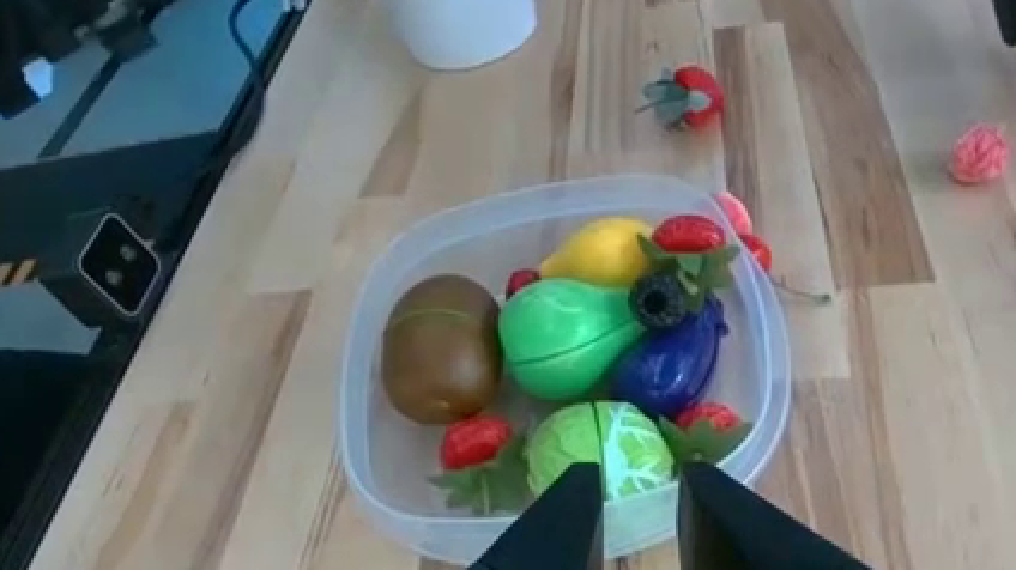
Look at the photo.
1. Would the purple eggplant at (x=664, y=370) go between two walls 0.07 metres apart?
yes
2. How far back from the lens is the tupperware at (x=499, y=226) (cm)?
From where the picture was taken, the tupperware at (x=499, y=226) is about 39.9 centimetres away.
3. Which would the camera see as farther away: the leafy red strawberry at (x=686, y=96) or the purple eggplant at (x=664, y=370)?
Between the purple eggplant at (x=664, y=370) and the leafy red strawberry at (x=686, y=96), the one that lies farther from the camera is the leafy red strawberry.
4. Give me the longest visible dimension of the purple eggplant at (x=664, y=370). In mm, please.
The longest measurement of the purple eggplant at (x=664, y=370) is around 45 millimetres.
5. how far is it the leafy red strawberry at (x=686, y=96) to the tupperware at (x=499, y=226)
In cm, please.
Taking depth into account, the leafy red strawberry at (x=686, y=96) and the tupperware at (x=499, y=226) are 12.7 centimetres apart.
